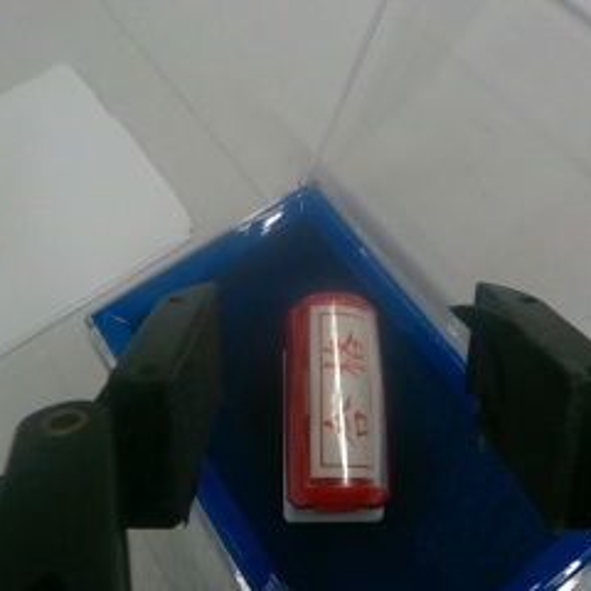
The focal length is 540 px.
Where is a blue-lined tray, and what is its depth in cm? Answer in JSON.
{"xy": [459, 538], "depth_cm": 13.6}
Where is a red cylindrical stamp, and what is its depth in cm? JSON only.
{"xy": [336, 451], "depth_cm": 9.5}
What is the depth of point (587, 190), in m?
0.194
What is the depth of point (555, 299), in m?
0.177
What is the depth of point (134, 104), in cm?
21.6
